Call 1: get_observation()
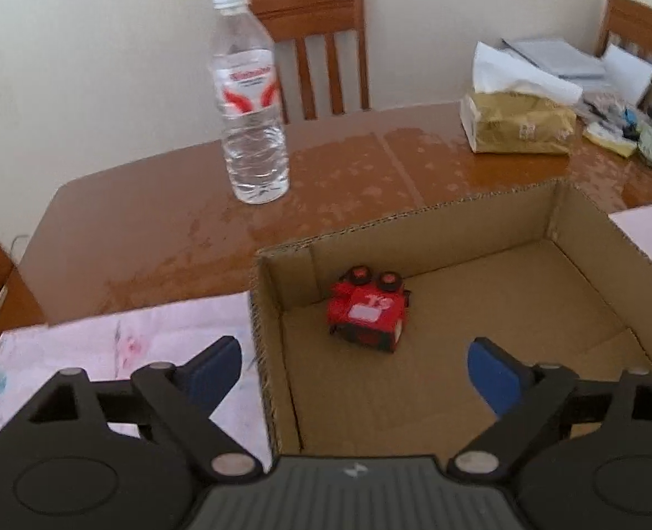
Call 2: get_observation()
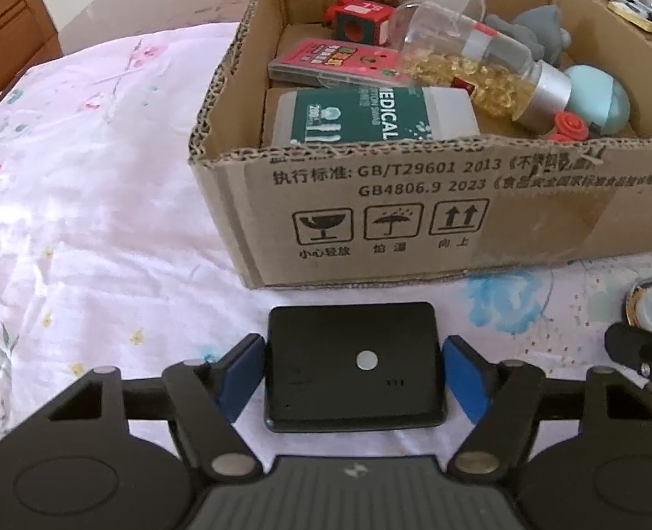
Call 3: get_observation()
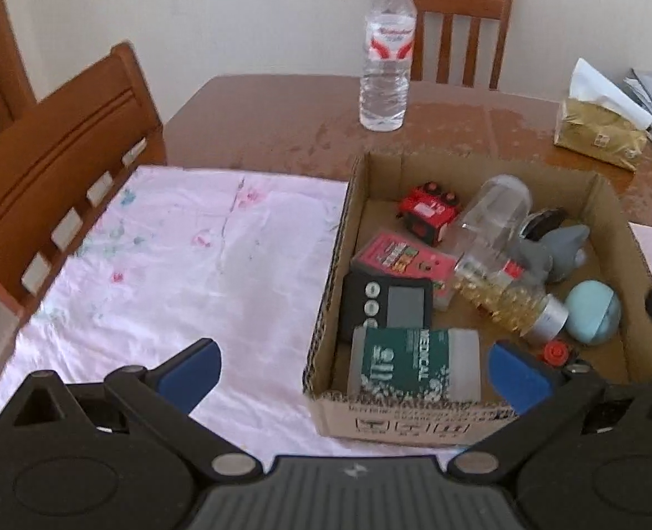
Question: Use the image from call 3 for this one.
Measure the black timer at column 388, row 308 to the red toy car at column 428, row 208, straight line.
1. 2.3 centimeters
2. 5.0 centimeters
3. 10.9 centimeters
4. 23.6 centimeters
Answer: 3. 10.9 centimeters

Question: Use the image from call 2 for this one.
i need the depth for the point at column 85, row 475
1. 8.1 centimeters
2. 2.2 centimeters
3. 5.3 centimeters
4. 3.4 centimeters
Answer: 3. 5.3 centimeters

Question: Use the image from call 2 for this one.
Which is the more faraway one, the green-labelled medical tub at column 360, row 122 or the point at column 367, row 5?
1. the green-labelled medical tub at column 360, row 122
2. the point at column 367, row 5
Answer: 2. the point at column 367, row 5

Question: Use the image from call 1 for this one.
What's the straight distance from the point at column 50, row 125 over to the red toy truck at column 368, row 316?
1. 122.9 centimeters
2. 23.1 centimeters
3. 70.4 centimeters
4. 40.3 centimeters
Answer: 1. 122.9 centimeters

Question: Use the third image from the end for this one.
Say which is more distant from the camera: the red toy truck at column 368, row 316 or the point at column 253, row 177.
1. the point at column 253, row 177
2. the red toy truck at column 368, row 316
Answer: 1. the point at column 253, row 177

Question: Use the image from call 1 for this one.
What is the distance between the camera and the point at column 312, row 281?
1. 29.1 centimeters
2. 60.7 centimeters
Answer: 1. 29.1 centimeters

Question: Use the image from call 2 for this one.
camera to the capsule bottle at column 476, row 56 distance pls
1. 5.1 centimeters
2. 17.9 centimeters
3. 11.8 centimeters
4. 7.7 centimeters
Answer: 2. 17.9 centimeters

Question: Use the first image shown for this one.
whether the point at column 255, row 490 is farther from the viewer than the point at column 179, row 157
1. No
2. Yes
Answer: 1. No

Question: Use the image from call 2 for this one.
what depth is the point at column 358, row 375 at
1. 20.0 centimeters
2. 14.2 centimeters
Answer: 2. 14.2 centimeters

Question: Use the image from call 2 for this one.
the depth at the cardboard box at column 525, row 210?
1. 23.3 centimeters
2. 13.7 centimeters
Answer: 2. 13.7 centimeters

